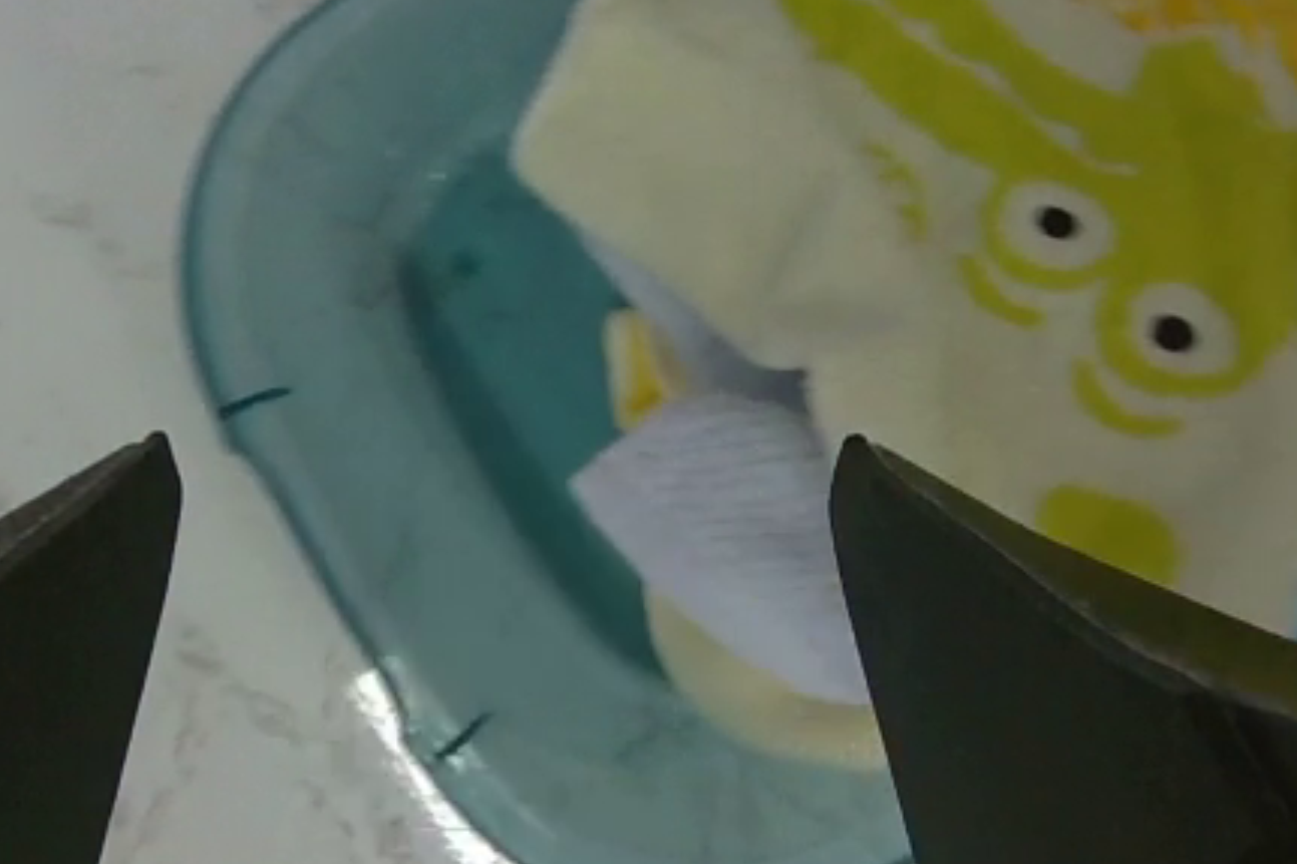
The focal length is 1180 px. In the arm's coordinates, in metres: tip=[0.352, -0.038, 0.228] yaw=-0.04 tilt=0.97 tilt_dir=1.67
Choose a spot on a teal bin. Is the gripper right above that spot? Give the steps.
Teal bin: pixel (392, 308)
Going straight down, the gripper lands at: (610, 447)
Error right in the picture: about -0.080 m
Error up in the picture: about 0.042 m
Picture right, in the arm's axes = (cos(yaw), sin(yaw)) = (cos(-0.04), sin(-0.04)) = (0.999, -0.040)
Picture up, in the arm's axes = (-sin(yaw), cos(yaw)) = (0.040, 0.999)
Move = error right * picture right + error up * picture up = -0.080 * (0.999, -0.040) + 0.042 * (0.040, 0.999) = (-0.078, 0.045) m
Goal = tip + move = (0.352, -0.038) + (-0.078, 0.045) = (0.274, 0.007) m
Distance to move = sqrt((-0.078)^2 + 0.045^2) = 0.090 m
Lined up (within 0.02 m)? 0.090 >= 0.02, so no
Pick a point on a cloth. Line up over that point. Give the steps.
Cloth: pixel (1015, 109)
Going straight down, the gripper lands at: (610, 447)
Error right in the picture: about 0.099 m
Error up in the picture: about 0.081 m
Picture right, in the arm's axes = (cos(yaw), sin(yaw)) = (cos(-0.04), sin(-0.04)) = (0.999, -0.040)
Picture up, in the arm's axes = (-sin(yaw), cos(yaw)) = (0.040, 0.999)
Move = error right * picture right + error up * picture up = 0.099 * (0.999, -0.040) + 0.081 * (0.040, 0.999) = (0.102, 0.077) m
Goal = tip + move = (0.352, -0.038) + (0.102, 0.077) = (0.454, 0.039) m
Distance to move = sqrt(0.102^2 + 0.077^2) = 0.128 m
Lined up before the move (within 0.02 m)? 0.128 >= 0.02, so no
